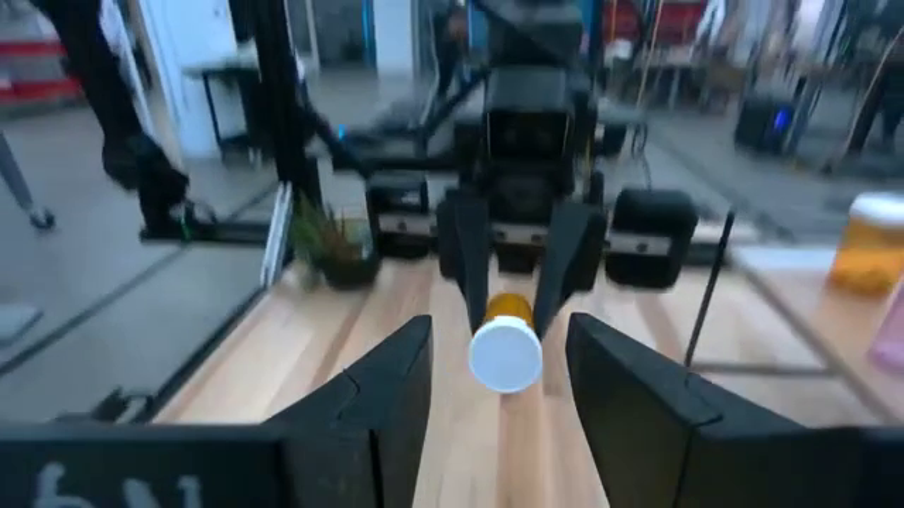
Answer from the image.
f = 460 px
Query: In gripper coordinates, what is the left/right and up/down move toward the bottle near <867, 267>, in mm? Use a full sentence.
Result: The in-plane displacement from the gripper axis to the bottle near <867, 267> amounts to 289 mm right and 69 mm down.
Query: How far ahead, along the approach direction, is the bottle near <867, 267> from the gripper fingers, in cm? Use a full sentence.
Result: Ignoring sideways offset, the bottle near <867, 267> is ahead of the fingertips along the approach axis by 21.4 cm.
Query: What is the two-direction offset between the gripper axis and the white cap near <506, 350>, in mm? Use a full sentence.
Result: To line the gripper up with the white cap near <506, 350> in its own frame, it should move 6 mm right and 32 mm down.
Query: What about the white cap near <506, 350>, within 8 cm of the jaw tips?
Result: Yep
